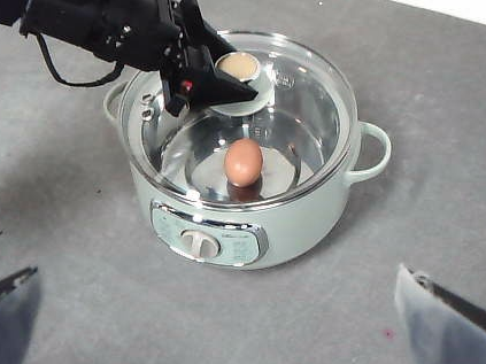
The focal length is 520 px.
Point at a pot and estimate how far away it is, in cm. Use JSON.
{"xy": [314, 217], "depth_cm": 50.7}
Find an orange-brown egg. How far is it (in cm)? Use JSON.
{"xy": [244, 161], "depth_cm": 55.3}
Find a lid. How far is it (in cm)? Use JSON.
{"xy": [314, 114], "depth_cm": 58.2}
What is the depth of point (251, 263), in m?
0.514
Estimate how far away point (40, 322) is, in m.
0.552
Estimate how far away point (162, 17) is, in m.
0.415
